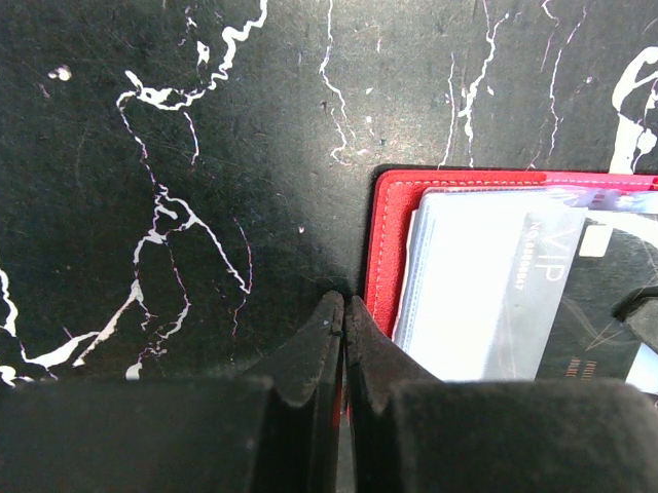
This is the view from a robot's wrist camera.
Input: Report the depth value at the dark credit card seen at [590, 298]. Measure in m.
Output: ~0.149 m
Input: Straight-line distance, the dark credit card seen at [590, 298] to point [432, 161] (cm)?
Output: ~7.5 cm
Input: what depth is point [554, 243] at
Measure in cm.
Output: ~13.9 cm
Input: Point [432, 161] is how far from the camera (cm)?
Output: ~13.4 cm
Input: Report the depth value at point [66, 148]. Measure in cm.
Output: ~11.3 cm
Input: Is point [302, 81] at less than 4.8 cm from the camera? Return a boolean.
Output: false
